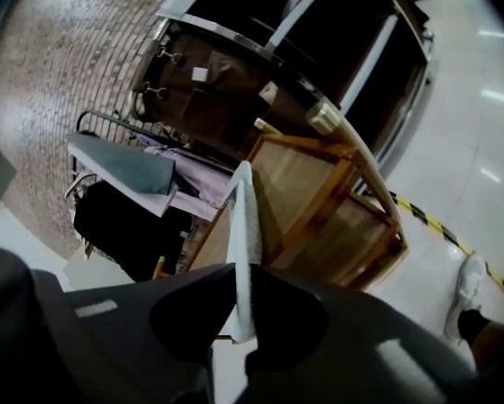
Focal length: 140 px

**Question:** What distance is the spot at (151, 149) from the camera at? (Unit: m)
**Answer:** 0.426 m

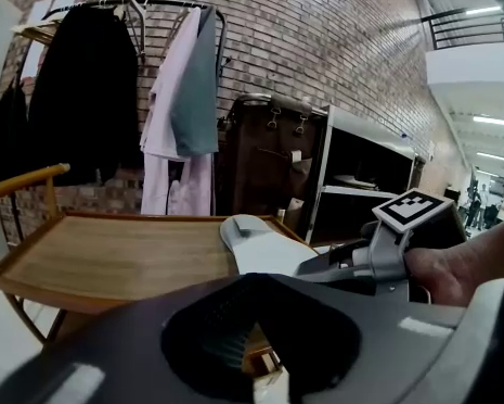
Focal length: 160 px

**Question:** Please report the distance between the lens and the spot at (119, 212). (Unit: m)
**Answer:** 0.781 m

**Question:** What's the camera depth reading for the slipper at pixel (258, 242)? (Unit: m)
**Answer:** 0.311 m

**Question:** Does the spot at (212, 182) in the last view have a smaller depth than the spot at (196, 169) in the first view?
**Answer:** no

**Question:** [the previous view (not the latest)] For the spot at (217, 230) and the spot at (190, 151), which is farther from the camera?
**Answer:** the spot at (190, 151)

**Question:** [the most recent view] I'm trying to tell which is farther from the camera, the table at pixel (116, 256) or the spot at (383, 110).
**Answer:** the spot at (383, 110)

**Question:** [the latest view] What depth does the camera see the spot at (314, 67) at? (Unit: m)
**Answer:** 0.870 m

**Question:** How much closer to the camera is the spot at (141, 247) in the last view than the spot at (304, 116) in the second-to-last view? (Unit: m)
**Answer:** 0.057 m

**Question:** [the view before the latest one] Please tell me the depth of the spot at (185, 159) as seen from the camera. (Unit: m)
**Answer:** 0.458 m

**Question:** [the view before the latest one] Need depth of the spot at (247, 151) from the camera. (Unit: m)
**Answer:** 0.421 m

